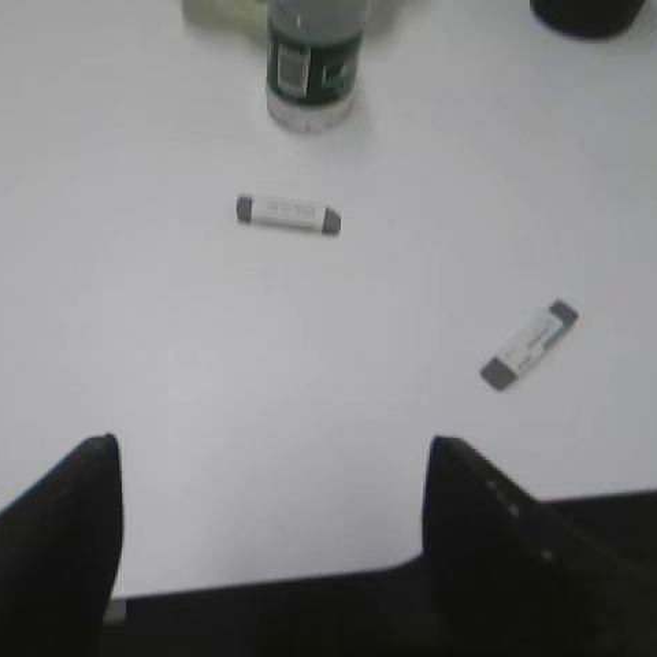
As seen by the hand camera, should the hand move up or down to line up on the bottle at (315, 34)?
up

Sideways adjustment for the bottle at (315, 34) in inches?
right 1.1

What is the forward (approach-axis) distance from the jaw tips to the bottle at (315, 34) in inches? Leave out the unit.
12.3

